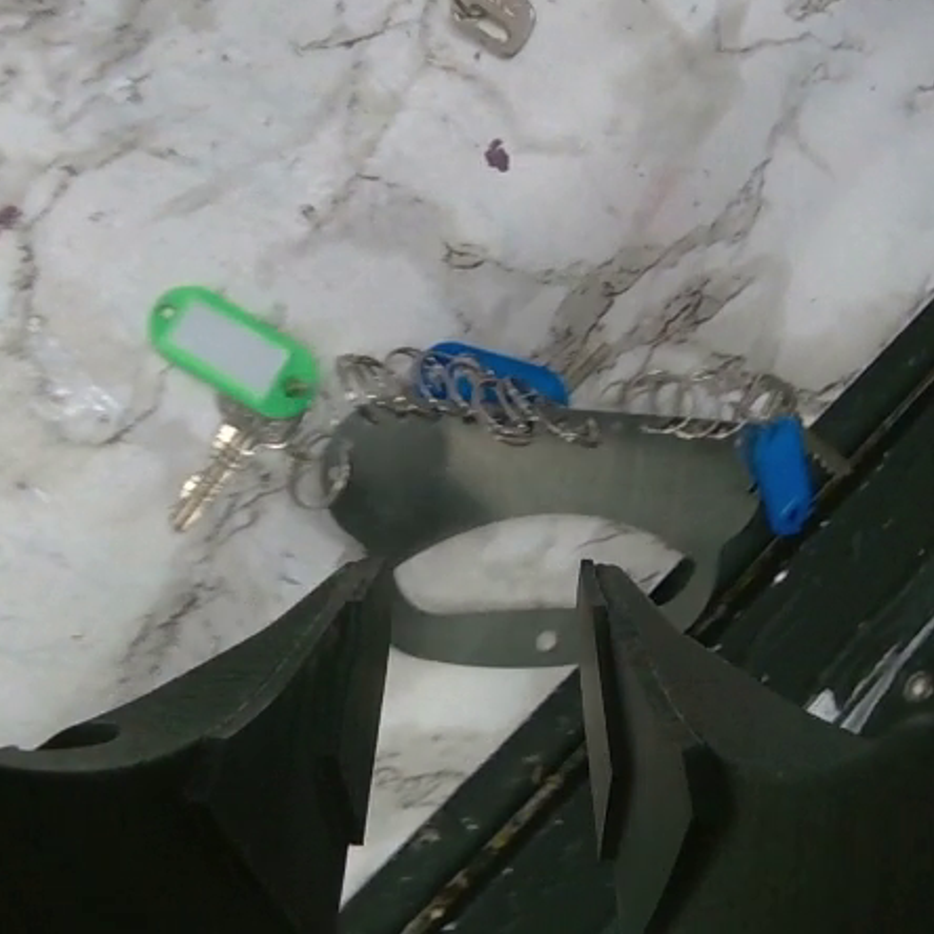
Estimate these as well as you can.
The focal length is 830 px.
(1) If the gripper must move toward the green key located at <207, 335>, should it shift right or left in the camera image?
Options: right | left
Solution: left
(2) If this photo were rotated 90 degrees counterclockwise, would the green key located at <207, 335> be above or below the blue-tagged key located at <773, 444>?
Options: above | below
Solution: below
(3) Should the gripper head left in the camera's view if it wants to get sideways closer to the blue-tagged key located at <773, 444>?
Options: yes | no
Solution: no
